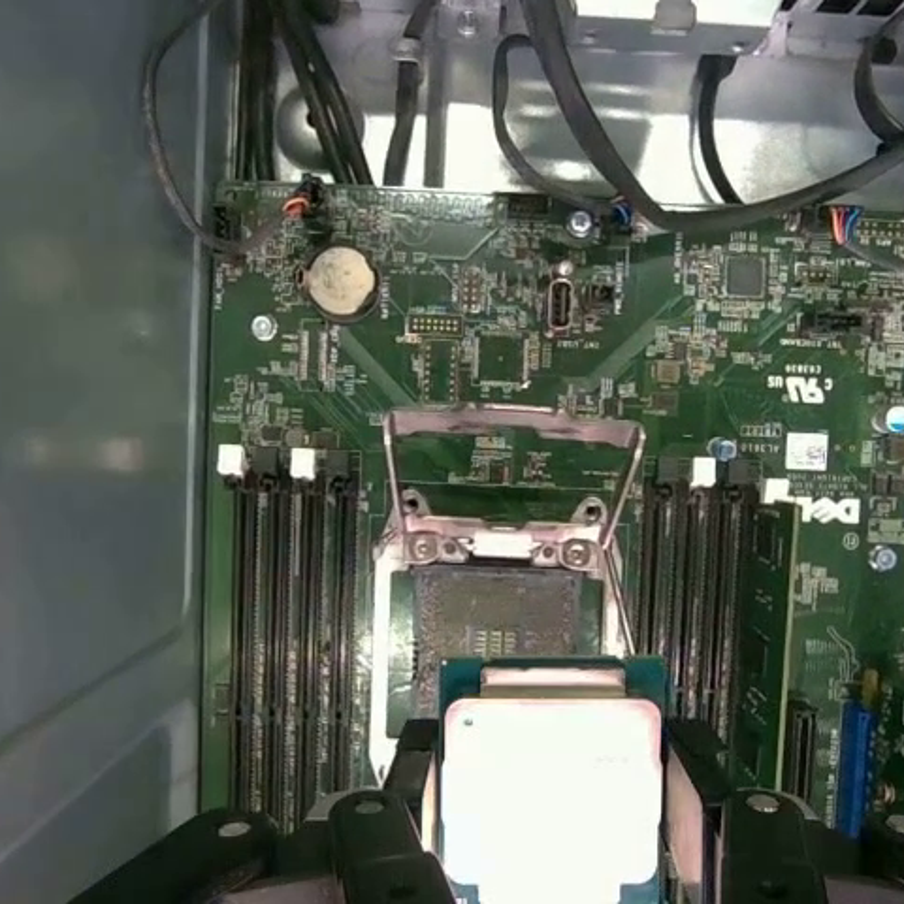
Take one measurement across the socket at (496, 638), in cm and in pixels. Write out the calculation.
Physical span ≈ 5.8 cm
Opposite edges: (412, 637), (598, 640)
Apparent span = √((598 − 412)² + (640 − 637)²) = 186 px
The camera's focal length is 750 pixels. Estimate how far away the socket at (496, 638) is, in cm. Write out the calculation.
Distance = focal length × physical span ÷ apparent span = 750 × 5.8 ÷ 186 = 23.4 cm
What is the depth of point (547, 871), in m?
0.148
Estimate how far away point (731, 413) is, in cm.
23.5
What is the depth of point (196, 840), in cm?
10.0
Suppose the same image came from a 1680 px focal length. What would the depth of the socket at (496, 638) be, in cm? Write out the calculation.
Distance = focal length × physical span ÷ apparent span = 1680 × 5.8 ÷ 186 = 52.4 cm
